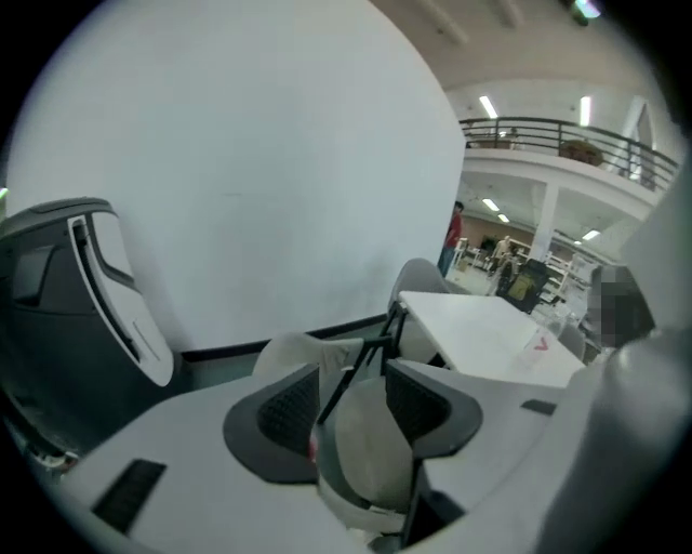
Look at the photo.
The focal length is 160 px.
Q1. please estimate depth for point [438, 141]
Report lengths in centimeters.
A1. 103.0 centimeters

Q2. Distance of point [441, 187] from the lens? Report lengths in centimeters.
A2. 127.7 centimeters

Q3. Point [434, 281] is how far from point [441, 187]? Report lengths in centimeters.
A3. 98.1 centimeters

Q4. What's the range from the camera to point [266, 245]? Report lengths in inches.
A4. 32.0 inches

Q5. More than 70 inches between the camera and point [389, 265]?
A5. no

